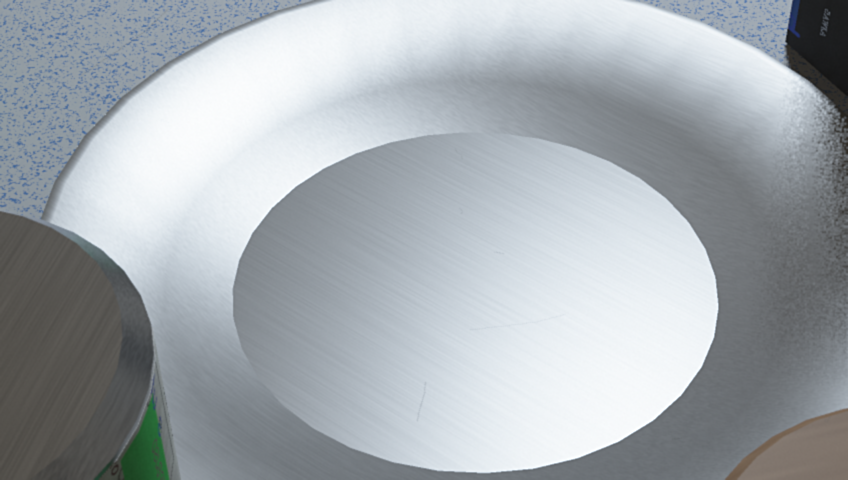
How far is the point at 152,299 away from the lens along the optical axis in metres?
0.369

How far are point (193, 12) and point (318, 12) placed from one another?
0.196 ft

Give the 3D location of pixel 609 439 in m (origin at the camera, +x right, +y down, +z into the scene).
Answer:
(0.041, 0.044, 0.345)

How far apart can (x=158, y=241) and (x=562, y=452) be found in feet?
0.376

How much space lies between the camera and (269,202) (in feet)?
1.328

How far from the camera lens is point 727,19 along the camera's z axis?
472 mm

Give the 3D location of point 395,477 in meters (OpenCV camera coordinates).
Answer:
(-0.006, 0.051, 0.335)

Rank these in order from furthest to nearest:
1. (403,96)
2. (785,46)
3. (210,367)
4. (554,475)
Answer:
(785,46) > (403,96) > (210,367) > (554,475)

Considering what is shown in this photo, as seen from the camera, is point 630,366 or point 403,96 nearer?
point 630,366

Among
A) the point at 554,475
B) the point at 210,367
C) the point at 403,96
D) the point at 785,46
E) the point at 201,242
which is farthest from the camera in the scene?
the point at 785,46

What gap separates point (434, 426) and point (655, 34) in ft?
0.466

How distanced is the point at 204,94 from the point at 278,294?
67mm

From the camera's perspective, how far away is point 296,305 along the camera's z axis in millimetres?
377

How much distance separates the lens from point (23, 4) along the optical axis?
483 mm

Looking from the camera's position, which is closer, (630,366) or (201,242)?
(630,366)

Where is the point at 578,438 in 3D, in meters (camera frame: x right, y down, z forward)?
(0.034, 0.044, 0.345)

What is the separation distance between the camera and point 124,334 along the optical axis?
223mm

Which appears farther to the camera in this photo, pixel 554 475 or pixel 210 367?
pixel 210 367

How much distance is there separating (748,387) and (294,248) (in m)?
0.119

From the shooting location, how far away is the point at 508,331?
14.56 inches

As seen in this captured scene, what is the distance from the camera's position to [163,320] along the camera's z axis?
36.5 cm

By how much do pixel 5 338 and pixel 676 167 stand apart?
228 mm

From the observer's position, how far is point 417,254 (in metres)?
0.390
